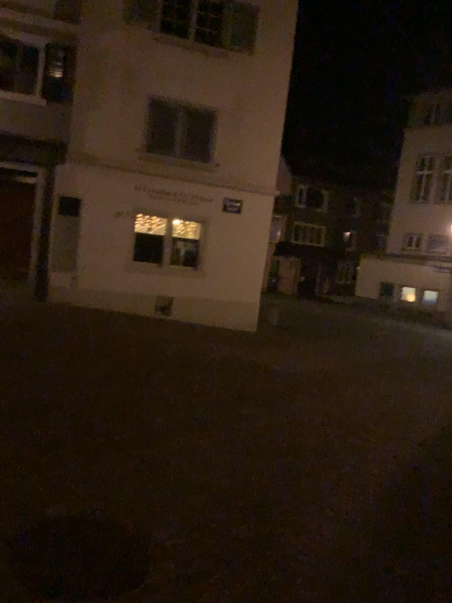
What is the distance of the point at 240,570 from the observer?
2791 millimetres

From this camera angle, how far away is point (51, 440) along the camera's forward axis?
13.0ft

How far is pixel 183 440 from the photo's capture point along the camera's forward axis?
4500 millimetres

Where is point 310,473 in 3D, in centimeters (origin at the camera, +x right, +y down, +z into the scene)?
(74, 155, 436)

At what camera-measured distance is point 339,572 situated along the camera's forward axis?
2.99m

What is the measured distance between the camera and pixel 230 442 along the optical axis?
468 centimetres

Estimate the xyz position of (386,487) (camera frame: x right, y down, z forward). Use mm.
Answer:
(1397, 1672, 4371)

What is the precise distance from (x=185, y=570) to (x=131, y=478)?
1.02 metres

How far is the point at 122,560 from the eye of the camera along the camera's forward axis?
8.73 feet

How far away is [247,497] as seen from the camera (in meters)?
3.69

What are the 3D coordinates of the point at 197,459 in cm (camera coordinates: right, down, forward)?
(-23, 136, 417)

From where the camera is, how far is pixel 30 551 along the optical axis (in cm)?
259

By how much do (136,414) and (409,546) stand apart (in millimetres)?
2626

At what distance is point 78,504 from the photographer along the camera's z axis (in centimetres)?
311
